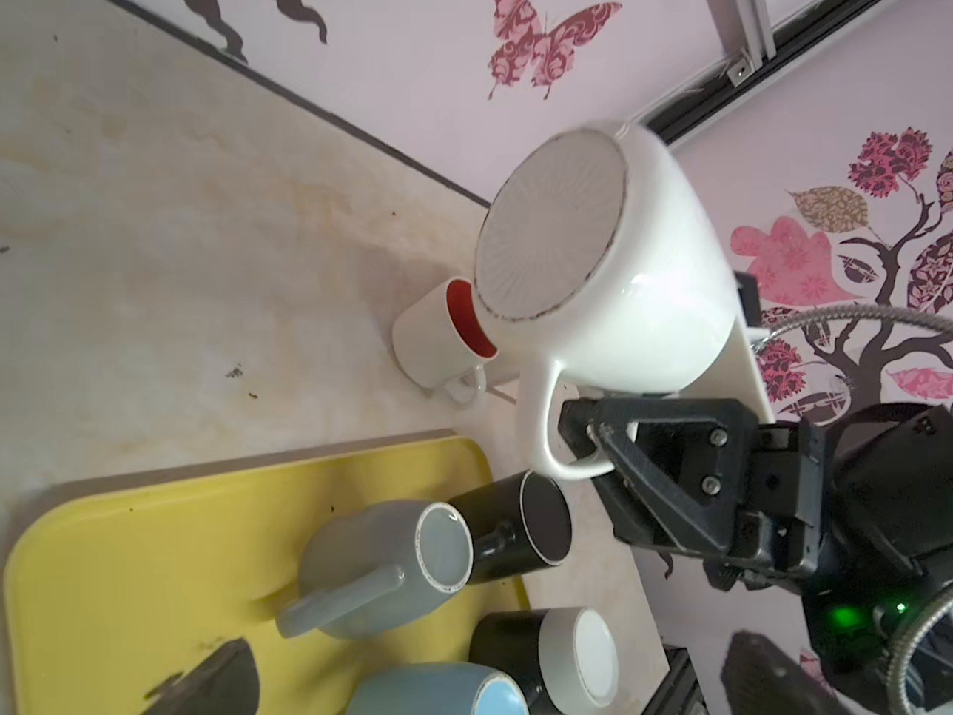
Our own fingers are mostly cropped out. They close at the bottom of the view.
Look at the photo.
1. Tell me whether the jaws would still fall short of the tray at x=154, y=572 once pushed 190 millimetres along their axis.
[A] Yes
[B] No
B
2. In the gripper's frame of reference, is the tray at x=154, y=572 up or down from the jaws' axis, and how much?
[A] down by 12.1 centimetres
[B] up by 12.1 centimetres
A
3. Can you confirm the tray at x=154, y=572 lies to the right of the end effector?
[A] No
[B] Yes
A
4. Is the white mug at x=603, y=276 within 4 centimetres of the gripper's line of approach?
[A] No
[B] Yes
A
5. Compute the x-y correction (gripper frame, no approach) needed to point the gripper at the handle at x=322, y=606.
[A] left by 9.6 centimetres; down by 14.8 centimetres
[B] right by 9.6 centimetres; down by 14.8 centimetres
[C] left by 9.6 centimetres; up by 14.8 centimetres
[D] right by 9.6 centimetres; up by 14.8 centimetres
A
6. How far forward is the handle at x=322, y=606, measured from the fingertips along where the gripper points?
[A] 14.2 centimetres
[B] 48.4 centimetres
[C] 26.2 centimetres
A
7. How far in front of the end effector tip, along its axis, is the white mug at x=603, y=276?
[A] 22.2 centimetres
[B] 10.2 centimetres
B
